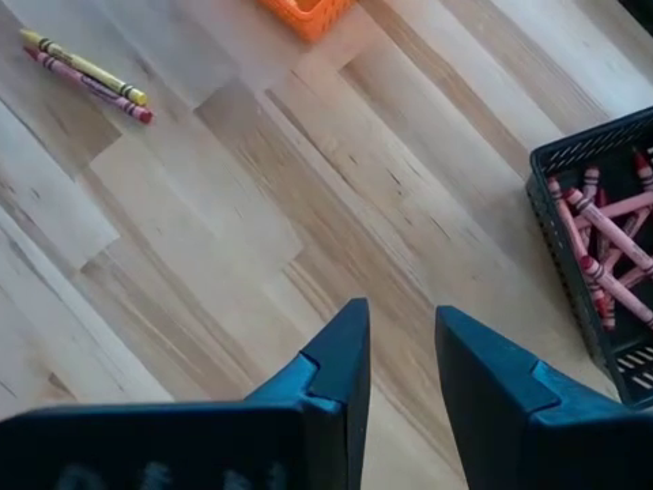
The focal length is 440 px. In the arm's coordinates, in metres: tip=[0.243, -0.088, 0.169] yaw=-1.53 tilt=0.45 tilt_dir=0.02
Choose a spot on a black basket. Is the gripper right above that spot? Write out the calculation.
Black basket: at (649, 266)
Where the gripper would land: (385, 299)
Error right in the picture ≈ 0.163 m
Error up in the picture ≈ 0.020 m
Picture right, in the arm's axes = (cos(yaw), sin(yaw)) = (cos(-1.53), sin(-1.53)) = (0.041, -0.999)
Picture up, in the arm's axes = (-sin(yaw), cos(yaw)) = (0.999, 0.041)
Move = error right × picture right + error up × picture up = 0.163 × (0.041, -0.999) + 0.020 × (0.999, 0.041) = (0.027, -0.162) m
Goal = tip + move = (0.243, -0.088) + (0.027, -0.162) = (0.270, -0.250) m
Distance to move = √(0.027² + (-0.162)²) = 0.164 m
Lined up (within 0.02 m)? 0.164 ≥ 0.02, so no
